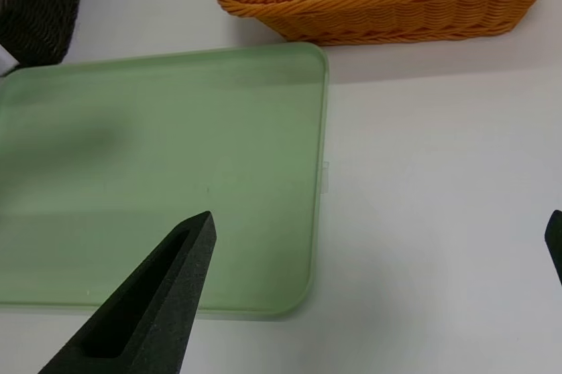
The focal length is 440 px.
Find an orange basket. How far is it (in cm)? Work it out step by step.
Position in the image: (327, 22)
Endpoints: (263, 22), (518, 22)
Size in pixels = 518 − 263 = 255 px
Real size ≈ 22.6 cm
Depth = focal length × real size ÷ size in pixels = 440 × 22.6 ÷ 255 = 39.0 cm
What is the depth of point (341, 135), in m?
0.40
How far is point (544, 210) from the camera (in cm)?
34.2
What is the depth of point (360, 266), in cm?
35.3
